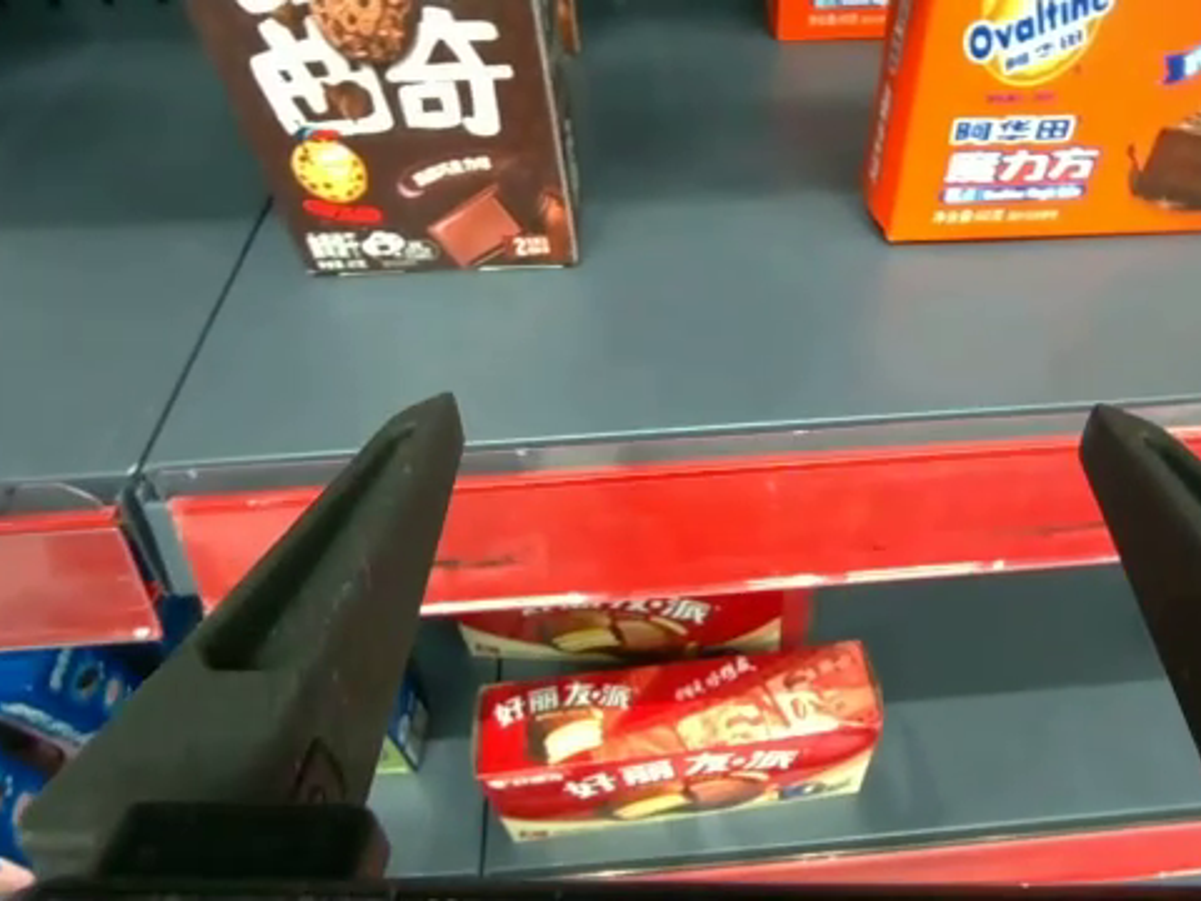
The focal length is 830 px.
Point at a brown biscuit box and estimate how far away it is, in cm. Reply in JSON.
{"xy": [399, 96], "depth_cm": 24.3}
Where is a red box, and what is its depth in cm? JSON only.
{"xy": [699, 737], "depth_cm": 47.2}
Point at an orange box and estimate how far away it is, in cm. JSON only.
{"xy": [1087, 116], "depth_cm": 25.1}
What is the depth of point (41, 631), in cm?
22.4
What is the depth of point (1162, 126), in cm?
25.4
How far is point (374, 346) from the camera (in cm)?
25.5
